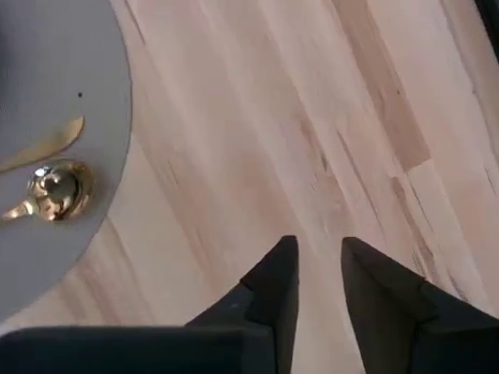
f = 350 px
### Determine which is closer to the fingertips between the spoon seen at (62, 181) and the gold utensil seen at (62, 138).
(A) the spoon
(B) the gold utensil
A

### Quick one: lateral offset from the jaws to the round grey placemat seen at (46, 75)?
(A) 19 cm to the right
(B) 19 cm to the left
B

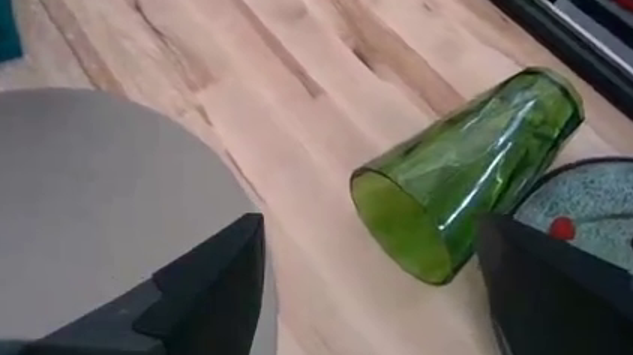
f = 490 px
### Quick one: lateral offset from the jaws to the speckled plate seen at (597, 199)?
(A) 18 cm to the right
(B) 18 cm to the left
A

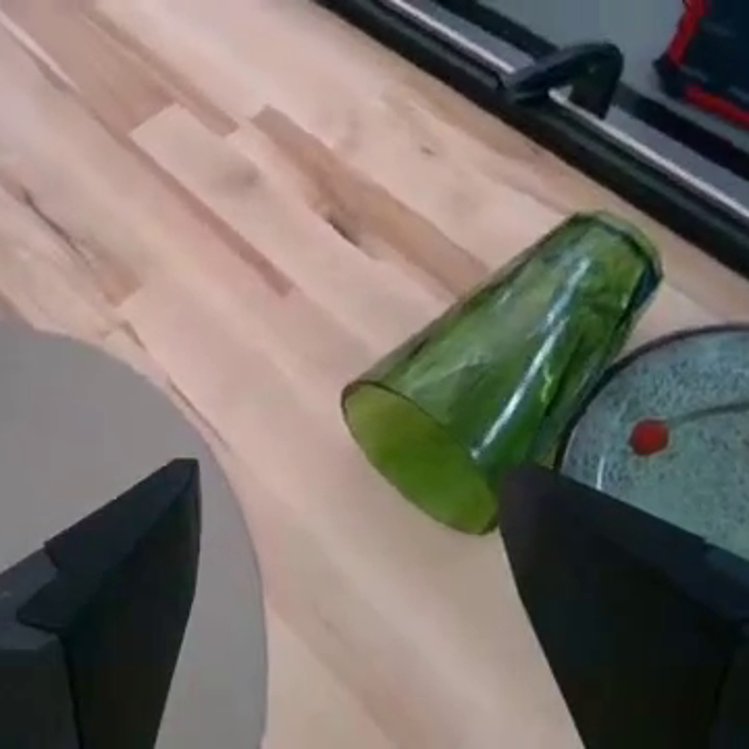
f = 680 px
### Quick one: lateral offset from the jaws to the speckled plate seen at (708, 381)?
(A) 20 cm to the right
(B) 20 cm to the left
A

